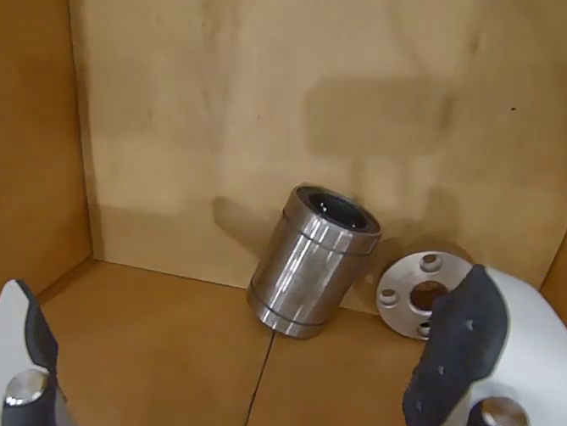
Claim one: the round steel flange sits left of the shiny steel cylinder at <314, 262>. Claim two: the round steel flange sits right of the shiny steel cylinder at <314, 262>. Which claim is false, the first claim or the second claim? The first claim.
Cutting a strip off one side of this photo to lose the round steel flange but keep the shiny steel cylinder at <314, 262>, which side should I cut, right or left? Right.
